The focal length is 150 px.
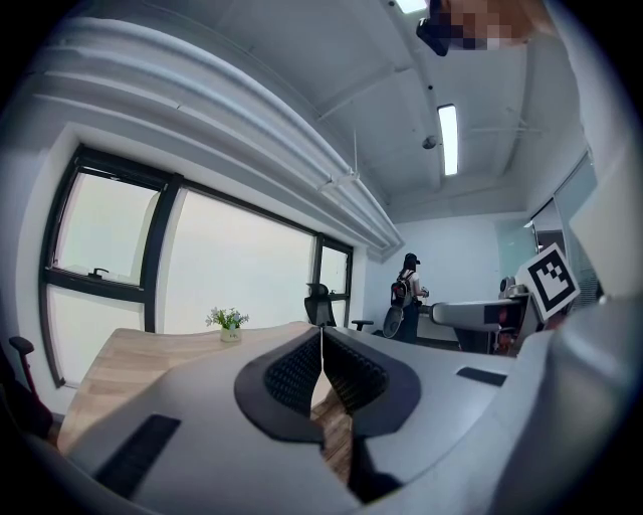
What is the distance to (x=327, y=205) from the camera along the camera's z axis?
68.28 inches

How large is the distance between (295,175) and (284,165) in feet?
0.499

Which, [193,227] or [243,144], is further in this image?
[193,227]

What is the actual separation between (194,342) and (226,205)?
43.23 inches

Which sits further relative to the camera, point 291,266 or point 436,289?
point 436,289

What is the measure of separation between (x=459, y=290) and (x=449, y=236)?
1068 millimetres

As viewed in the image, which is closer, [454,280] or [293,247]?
[293,247]

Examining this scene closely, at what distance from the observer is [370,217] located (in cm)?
194.4

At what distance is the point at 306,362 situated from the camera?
0.080 meters

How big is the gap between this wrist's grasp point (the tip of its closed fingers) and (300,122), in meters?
1.043

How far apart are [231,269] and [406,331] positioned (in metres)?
2.270

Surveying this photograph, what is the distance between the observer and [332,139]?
1.811 meters

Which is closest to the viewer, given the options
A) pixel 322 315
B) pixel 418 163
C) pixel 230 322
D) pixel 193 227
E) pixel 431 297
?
pixel 230 322

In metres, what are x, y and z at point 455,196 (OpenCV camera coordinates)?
(2.920, -1.258, 2.508)

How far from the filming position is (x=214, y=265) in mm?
1115

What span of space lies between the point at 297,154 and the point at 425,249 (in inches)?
118.73

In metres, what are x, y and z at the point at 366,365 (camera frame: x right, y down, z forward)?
(0.022, 0.052, 0.060)

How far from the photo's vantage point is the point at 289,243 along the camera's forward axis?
1765 millimetres

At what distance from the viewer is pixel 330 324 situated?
1561 mm

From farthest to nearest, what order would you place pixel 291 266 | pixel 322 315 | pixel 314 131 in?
1. pixel 291 266
2. pixel 322 315
3. pixel 314 131

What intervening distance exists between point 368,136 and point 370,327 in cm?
344.0

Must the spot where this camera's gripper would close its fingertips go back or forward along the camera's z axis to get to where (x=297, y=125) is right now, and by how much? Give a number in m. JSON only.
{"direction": "forward", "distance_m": 0.614}

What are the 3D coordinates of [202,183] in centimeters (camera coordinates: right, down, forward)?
(-92.9, -56.5, 95.8)

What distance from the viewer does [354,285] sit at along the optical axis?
8.519 ft

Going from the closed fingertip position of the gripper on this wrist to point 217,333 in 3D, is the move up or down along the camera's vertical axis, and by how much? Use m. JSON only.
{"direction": "down", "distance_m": 0.441}

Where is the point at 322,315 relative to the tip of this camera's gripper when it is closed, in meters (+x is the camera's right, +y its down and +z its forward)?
(0.012, 0.578, 1.410)

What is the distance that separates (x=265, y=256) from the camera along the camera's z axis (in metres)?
1.511
